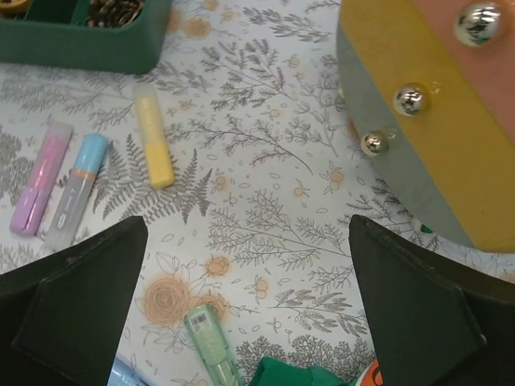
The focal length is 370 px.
If this photo were rotated 90 degrees counterclockwise, would the pink highlighter at pixel (27, 218) be below or above the green highlighter at pixel (203, 323)?
Answer: below
Which edge of the image, left or right, should be trimmed inward to remove the pink highlighter at pixel (27, 218) while keeping the green highlighter at pixel (203, 323)?
Answer: left
